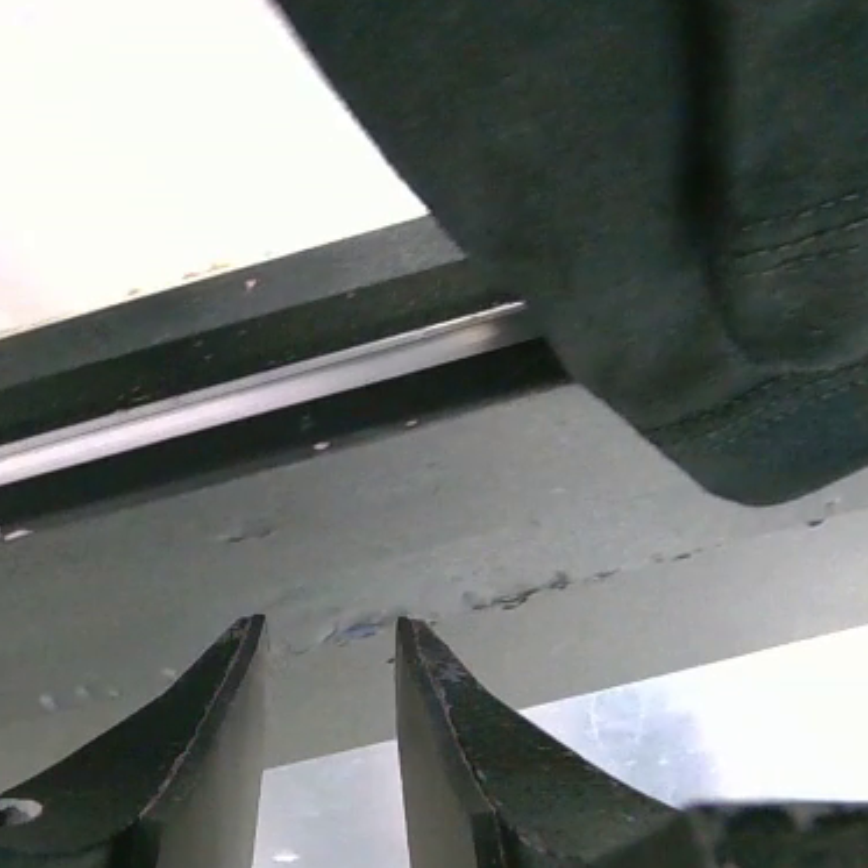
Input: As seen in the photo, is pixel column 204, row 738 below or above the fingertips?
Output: below
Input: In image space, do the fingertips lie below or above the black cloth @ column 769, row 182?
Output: below
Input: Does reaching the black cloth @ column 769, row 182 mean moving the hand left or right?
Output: right
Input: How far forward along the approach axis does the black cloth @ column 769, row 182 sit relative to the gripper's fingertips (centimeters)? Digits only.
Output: 1.1
